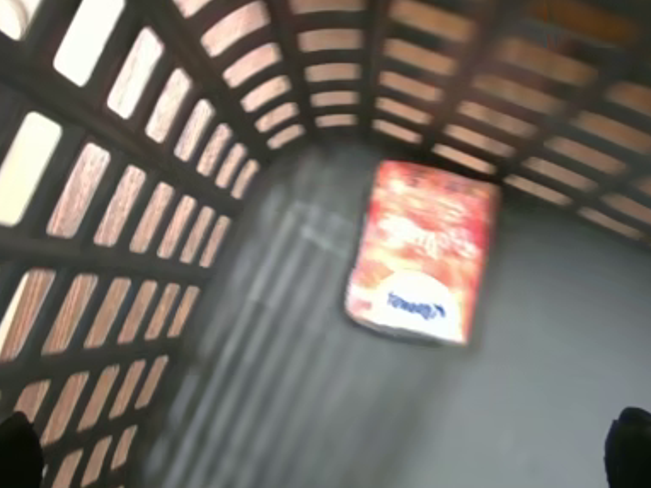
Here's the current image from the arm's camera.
| fingertips → the red packet at <414, 280> (centimeters) | 16 |
